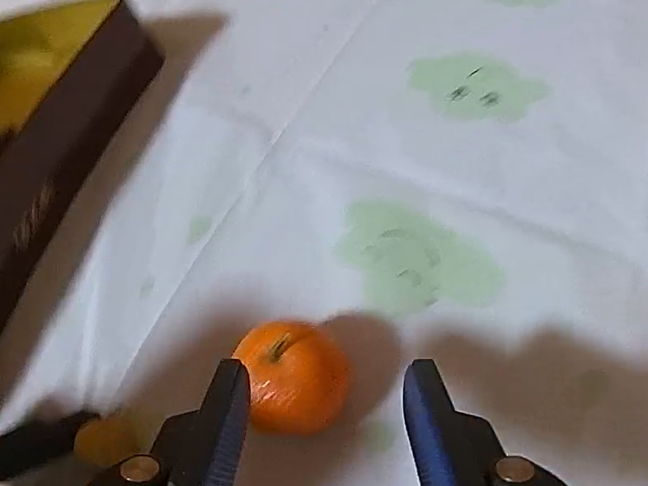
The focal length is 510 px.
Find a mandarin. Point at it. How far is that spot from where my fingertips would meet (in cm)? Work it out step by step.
Where the fingertips would meet: at (330, 376), depth ≈ 12.9 cm
Mandarin: at (293, 388), depth ≈ 14.8 cm
Ahead = object depth - fingertip depth = 14.8 - 12.9 = 1.9 cm
Right of the fingertips ≈ -1.1 cm
Down from the fingertips ≈ 0.9 cm
Straight-line distance = √(ahead² + right² + down²) = √(1.9² + (-1.1)² + 0.9²) = 2.4 cm
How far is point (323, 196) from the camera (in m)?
0.219
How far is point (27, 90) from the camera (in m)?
0.335
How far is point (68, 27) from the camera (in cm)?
30.4
